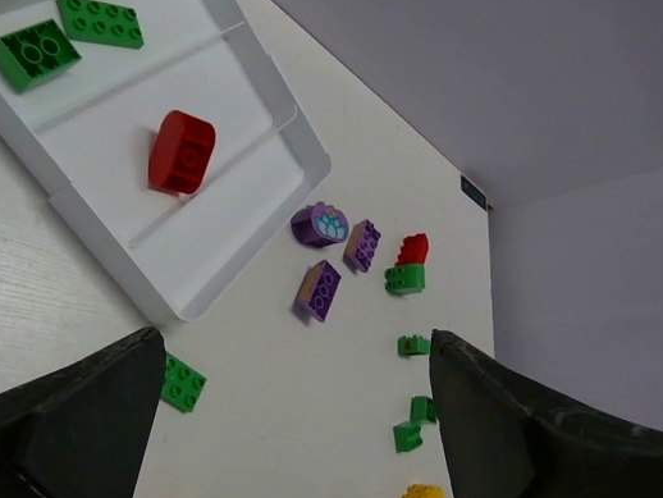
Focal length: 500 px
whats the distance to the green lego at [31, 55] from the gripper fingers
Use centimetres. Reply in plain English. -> Distance from the claw tips to the green lego at [31, 55] is estimated at 33 centimetres.
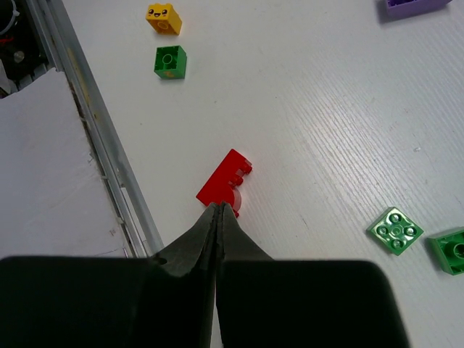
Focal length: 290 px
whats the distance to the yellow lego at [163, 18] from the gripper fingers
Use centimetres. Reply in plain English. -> Distance from the claw tips to the yellow lego at [163, 18] is estimated at 29 centimetres.
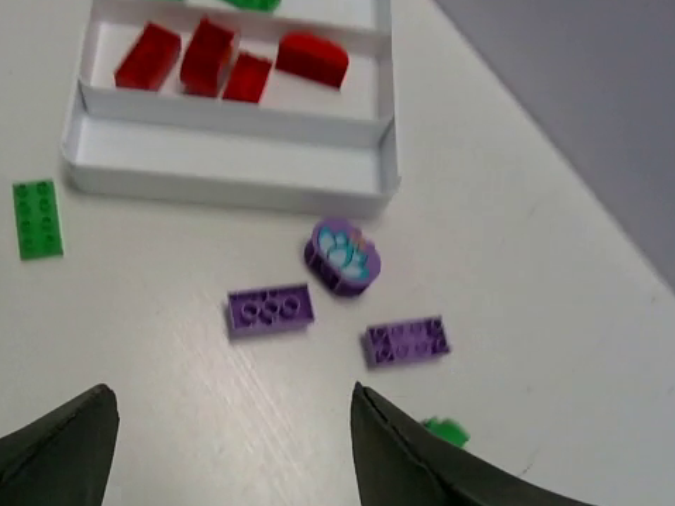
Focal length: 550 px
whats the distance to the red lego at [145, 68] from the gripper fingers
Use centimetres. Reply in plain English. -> Distance from the claw tips to the red lego at [145, 68] is estimated at 40 centimetres.
